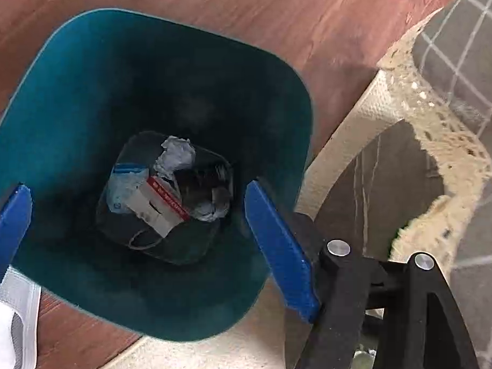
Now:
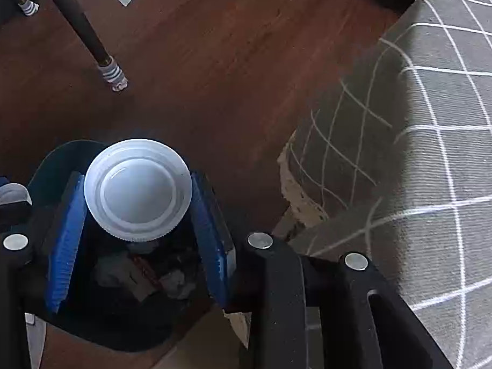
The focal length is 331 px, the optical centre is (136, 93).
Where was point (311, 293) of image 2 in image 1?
on the gripper
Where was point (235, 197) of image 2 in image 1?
hidden
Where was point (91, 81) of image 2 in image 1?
out of view
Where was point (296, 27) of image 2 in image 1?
out of view
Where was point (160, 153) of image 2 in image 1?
moved
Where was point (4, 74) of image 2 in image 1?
out of view
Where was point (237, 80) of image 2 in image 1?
out of view
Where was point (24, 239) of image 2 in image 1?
on the gripper
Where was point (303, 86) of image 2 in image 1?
out of view
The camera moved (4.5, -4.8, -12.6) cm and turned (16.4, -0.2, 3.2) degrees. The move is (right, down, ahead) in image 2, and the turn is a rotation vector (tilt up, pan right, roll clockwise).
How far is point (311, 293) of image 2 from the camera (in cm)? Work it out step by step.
In image 1: it moves with the camera, so can't triangulate
Estimated depth ≈ 6.4 cm
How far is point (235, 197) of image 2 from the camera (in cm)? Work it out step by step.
In image 1: hidden, so can't triangulate
Estimated depth ≈ 60.3 cm
